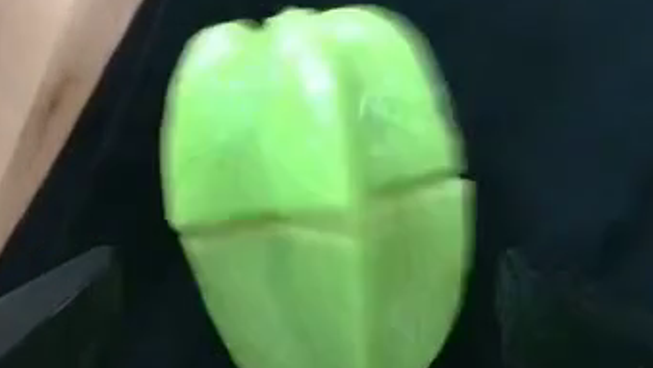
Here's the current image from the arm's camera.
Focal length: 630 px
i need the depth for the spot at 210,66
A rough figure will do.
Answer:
I'd estimate 10cm.
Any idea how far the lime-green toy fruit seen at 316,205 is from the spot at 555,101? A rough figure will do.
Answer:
About 7cm, straight-line.
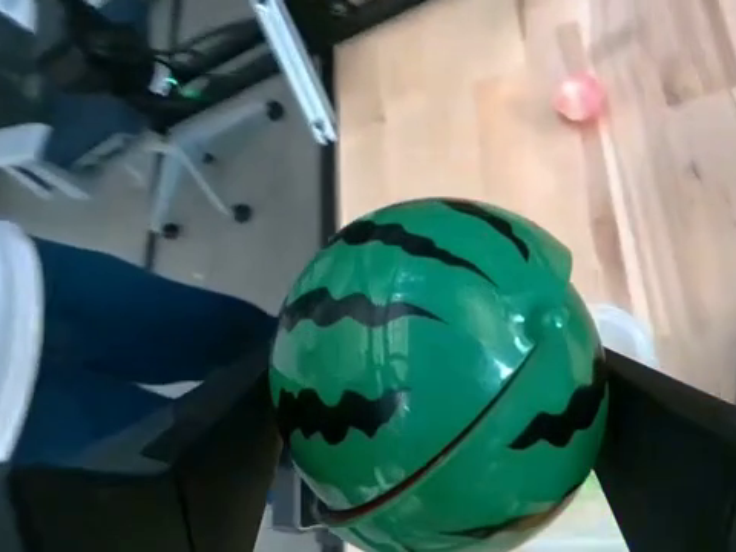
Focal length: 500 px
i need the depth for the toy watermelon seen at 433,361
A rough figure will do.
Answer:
I'd estimate 7cm.
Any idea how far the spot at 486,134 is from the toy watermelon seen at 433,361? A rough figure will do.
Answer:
About 36cm, straight-line.
